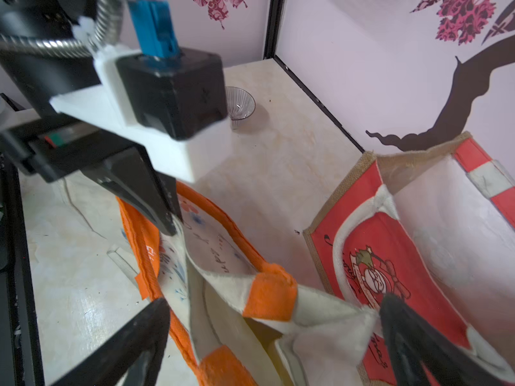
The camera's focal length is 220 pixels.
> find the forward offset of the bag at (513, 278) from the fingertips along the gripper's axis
Approx. 13.8 cm
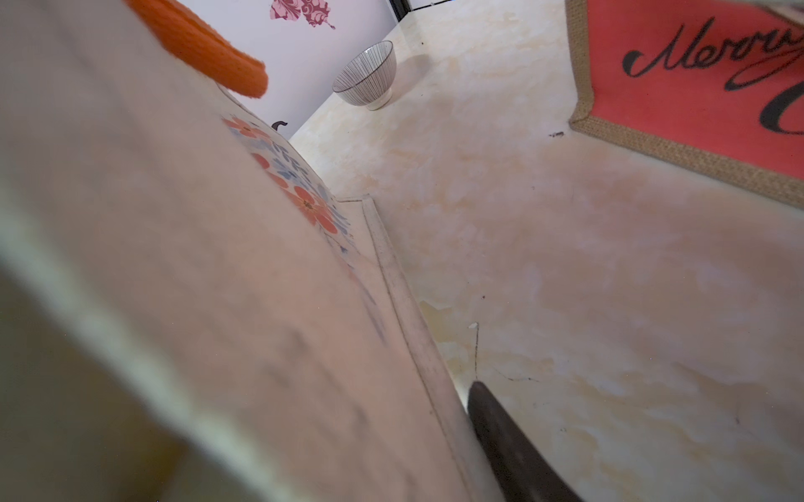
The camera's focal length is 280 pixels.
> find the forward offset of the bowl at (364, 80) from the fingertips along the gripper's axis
Approx. 40.5 cm
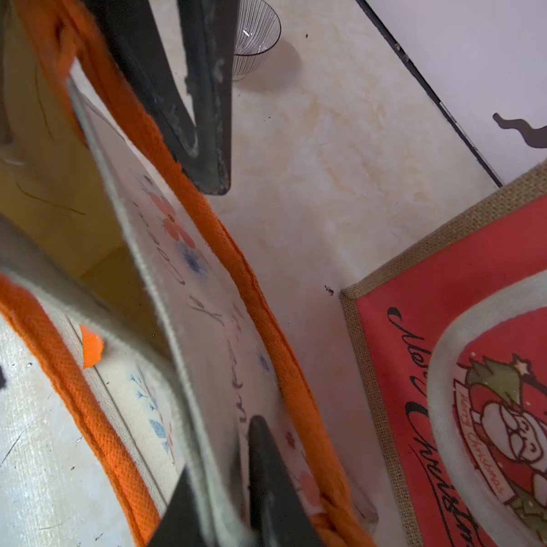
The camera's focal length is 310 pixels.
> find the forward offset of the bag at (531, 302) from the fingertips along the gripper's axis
Approx. 5.5 cm
